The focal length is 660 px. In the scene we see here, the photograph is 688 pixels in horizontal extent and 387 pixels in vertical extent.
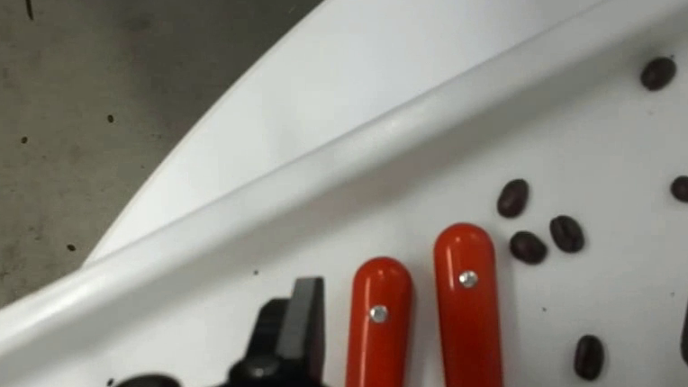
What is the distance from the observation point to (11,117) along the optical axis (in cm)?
103.9

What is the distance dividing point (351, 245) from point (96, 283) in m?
0.072

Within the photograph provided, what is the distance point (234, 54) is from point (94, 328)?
0.859 m

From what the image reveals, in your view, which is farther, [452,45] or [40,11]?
[40,11]

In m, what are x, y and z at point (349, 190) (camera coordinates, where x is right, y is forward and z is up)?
(0.002, 0.187, 0.001)

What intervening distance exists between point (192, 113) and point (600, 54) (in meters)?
0.887

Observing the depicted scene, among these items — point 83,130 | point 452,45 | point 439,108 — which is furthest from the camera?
point 83,130

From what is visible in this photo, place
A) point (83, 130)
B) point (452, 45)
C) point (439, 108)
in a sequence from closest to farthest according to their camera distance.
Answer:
point (439, 108) < point (452, 45) < point (83, 130)

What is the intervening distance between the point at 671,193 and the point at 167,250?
5.65 inches

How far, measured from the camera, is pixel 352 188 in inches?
7.37

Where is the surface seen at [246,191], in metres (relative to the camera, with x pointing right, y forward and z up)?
(-0.027, 0.184, 0.001)

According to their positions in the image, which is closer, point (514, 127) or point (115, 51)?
point (514, 127)

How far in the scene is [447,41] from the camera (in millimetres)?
210

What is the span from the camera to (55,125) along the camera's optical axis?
3.382ft

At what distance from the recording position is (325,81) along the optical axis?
212 millimetres

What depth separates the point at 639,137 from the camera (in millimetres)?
191

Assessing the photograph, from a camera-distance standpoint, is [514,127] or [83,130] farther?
[83,130]

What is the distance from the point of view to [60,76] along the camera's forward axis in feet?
3.403

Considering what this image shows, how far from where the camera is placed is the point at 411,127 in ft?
0.589

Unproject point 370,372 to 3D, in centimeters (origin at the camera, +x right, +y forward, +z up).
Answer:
(0.7, 18.0, -5.0)

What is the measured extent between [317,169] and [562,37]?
7.5 centimetres

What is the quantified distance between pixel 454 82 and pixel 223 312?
3.81 inches

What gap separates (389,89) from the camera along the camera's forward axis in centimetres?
21.0
